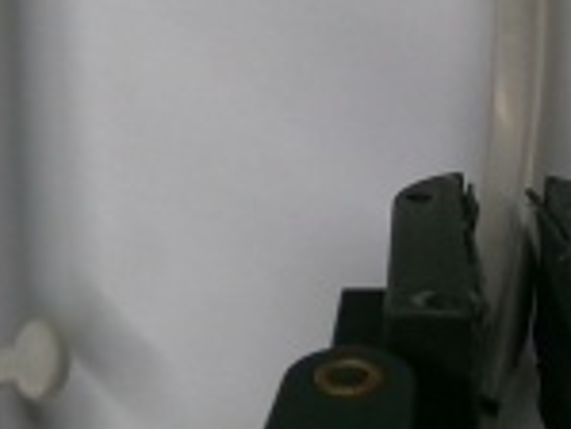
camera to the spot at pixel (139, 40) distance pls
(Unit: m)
Somewhere near 0.134 m.
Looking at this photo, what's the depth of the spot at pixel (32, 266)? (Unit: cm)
12.7 cm.
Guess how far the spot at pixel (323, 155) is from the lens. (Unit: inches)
Looks like 4.6 in.
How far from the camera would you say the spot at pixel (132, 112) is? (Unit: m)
Estimated at 0.139 m.
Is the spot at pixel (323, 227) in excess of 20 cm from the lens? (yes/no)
No
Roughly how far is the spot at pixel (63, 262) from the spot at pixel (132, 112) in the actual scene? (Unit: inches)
About 1.0 in apart.
